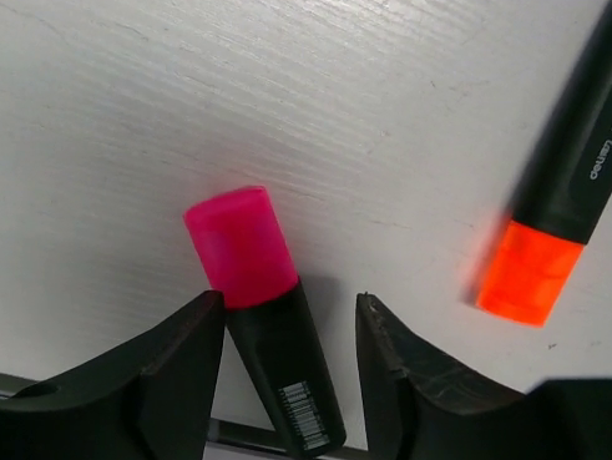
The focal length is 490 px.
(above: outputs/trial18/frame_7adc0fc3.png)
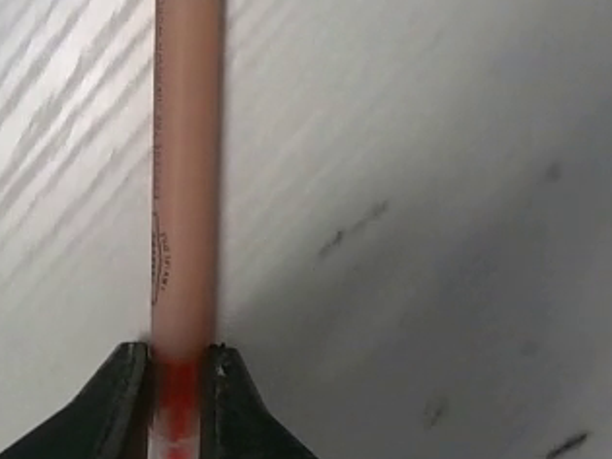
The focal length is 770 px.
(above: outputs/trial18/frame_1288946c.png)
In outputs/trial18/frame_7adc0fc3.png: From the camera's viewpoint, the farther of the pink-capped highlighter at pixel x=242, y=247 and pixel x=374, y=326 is the pink-capped highlighter at pixel x=242, y=247.
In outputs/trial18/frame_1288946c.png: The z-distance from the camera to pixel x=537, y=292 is 149 millimeters.
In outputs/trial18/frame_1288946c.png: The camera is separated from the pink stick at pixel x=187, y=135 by 137 millimeters.
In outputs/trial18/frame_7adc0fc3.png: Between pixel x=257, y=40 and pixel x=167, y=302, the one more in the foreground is pixel x=257, y=40.
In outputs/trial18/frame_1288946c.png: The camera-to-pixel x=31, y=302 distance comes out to 145 millimeters.
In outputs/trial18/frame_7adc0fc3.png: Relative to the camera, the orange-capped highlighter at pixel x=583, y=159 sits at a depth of 149 millimeters.
